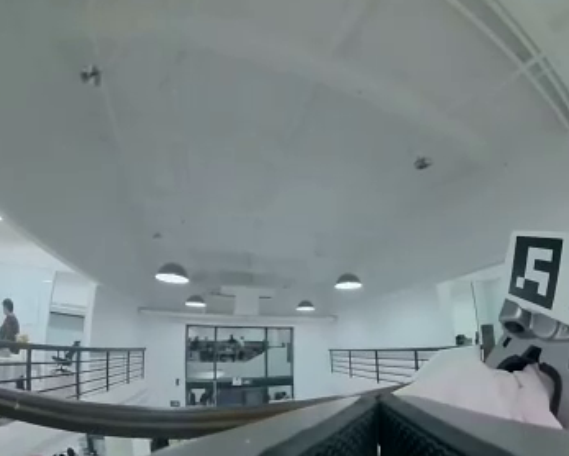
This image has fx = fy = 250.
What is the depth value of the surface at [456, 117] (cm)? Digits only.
234.3
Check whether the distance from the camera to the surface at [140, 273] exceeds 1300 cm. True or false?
false
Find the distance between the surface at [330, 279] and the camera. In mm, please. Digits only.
6672
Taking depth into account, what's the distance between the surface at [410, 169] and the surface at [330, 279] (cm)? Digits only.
413.7
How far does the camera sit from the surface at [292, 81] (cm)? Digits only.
251.0
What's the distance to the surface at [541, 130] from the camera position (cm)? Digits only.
198.2
